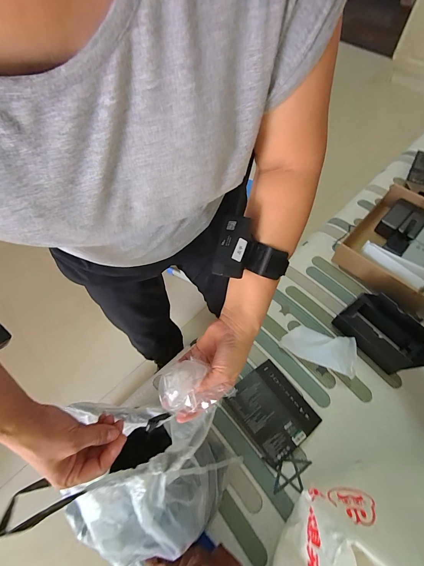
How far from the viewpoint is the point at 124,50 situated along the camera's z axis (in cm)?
17.1

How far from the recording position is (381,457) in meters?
0.557

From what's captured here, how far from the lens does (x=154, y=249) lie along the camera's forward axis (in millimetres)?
395

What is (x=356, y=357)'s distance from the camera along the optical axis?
0.704 metres

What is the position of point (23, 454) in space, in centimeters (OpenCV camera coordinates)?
(-19.1, 17.3, 28.7)

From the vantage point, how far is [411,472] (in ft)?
1.693

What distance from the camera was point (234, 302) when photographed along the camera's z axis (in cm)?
35.7

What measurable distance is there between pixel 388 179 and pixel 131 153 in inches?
44.04

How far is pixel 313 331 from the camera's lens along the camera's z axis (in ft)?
2.428

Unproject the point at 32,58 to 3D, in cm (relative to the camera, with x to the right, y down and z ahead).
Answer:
(-10.6, -13.2, 16.7)

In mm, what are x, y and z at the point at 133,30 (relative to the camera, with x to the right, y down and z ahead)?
(-46, -149, 167)

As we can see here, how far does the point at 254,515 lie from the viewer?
22.77 inches

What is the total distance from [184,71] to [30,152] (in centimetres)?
11.8

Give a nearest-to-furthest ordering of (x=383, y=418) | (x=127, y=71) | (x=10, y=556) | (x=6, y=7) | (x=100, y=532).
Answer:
(x=6, y=7) < (x=127, y=71) < (x=100, y=532) < (x=383, y=418) < (x=10, y=556)

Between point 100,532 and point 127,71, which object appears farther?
point 100,532

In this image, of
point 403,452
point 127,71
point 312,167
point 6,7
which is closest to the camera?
point 6,7

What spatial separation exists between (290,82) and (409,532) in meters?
0.576

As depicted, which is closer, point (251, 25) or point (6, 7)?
point (6, 7)

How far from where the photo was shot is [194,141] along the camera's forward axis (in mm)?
222

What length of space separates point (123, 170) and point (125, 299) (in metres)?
0.394

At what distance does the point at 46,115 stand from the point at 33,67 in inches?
0.97

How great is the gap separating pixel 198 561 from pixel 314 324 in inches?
21.52

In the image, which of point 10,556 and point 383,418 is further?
point 10,556
